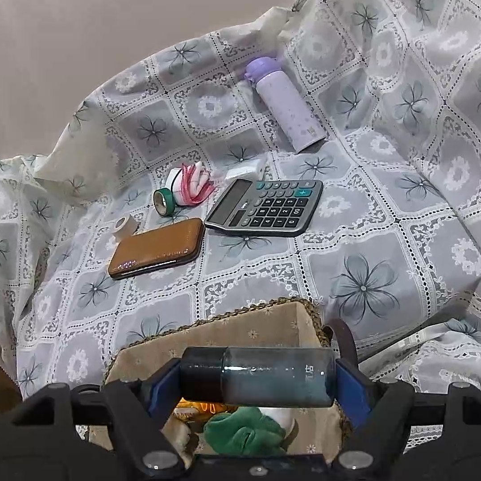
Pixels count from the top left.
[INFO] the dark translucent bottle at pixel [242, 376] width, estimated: 2.3 centimeters.
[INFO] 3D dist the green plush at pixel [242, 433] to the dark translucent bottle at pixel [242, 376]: 18.2 centimeters.
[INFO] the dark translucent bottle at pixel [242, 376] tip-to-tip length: 5.9 centimeters.
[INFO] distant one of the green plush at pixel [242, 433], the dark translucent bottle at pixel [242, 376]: The green plush.
